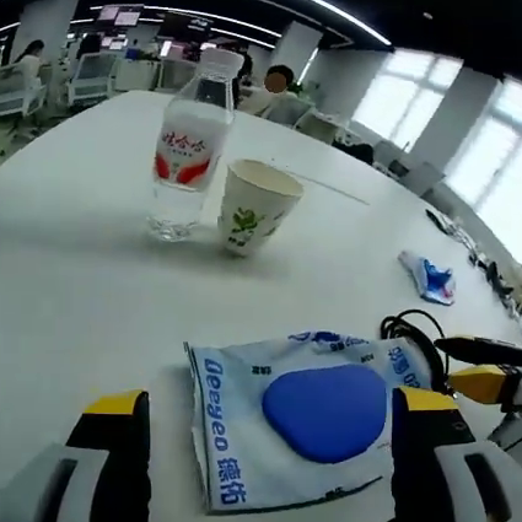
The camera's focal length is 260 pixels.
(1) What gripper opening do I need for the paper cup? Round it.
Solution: Roughly 2 inches
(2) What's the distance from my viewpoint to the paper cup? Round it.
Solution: Roughly 8 inches
